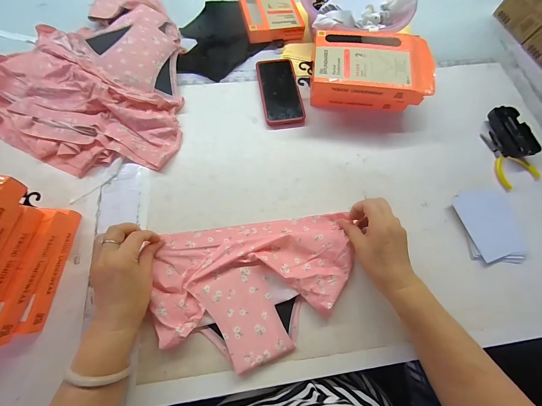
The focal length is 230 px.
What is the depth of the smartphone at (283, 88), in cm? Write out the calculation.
Opposite edges: (274, 59), (287, 125)
Real size across the view ~ 13.9 cm
Size in pixels = sqrt((287 - 274)**2 + (125 - 59)**2) = 67 px
Depth = focal length * real size / size in pixels = 230 * 13.9 / 67 = 47.7 cm
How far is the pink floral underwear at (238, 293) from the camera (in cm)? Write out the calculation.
Opposite edges: (152, 281), (347, 281)
Real size across the view ~ 29.1 cm
Size in pixels = 347 - 152 = 195 px
Depth = focal length * real size / size in pixels = 230 * 29.1 / 195 = 34.3 cm
